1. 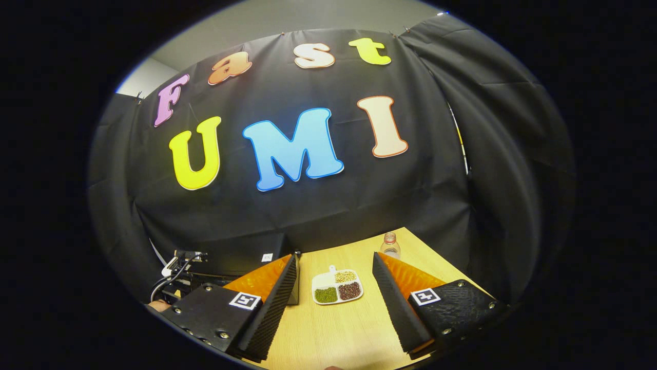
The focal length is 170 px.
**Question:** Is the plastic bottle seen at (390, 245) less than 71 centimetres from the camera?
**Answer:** yes

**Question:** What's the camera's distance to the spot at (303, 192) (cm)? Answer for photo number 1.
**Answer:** Somewhere near 65.0 centimetres.

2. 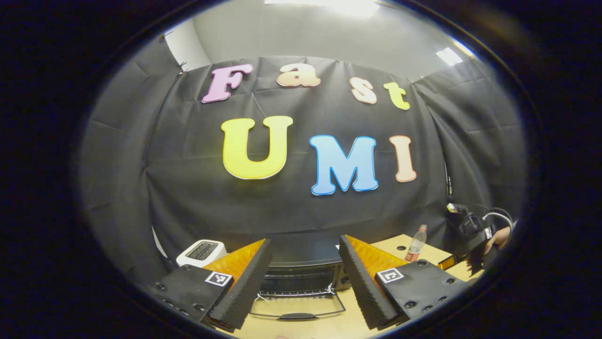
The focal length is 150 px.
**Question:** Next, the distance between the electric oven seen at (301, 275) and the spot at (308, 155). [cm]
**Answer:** About 57.5 centimetres.

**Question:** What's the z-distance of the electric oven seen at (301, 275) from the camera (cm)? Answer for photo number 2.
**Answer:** The electric oven seen at (301, 275) sits about 42.6 centimetres away.

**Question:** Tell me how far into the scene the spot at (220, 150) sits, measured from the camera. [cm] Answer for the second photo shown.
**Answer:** It's about 62.6 centimetres away.

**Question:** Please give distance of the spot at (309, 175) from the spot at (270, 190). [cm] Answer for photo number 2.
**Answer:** I get 18.7 centimetres.

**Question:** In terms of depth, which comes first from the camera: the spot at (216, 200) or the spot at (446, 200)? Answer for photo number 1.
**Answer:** The nearer one is the spot at (216, 200).

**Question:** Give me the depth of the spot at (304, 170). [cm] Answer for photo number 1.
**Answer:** Its depth is about 63.8 centimetres.

